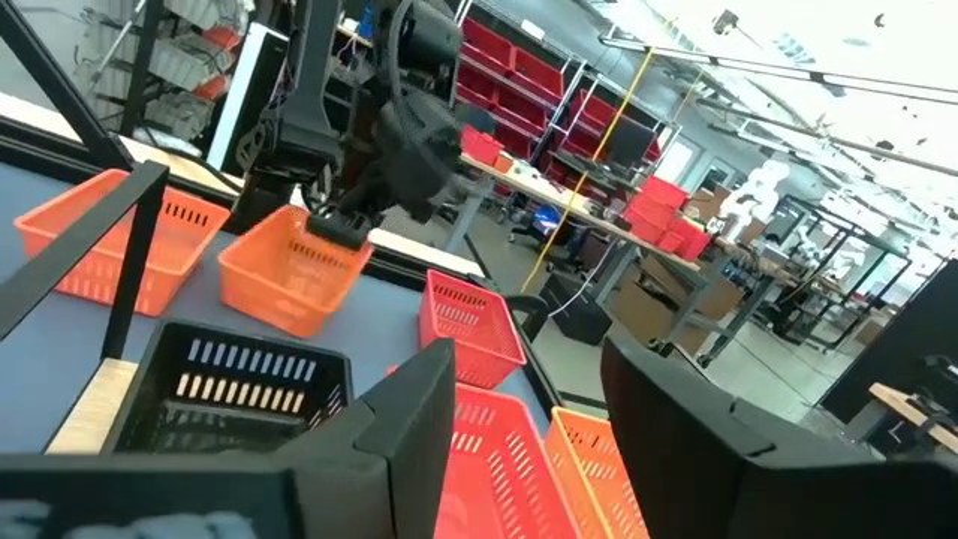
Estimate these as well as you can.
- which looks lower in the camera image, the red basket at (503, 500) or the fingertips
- the red basket at (503, 500)
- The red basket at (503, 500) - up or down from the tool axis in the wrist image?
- down
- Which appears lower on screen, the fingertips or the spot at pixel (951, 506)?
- the spot at pixel (951, 506)
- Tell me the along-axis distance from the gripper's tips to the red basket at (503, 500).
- 16.1 cm
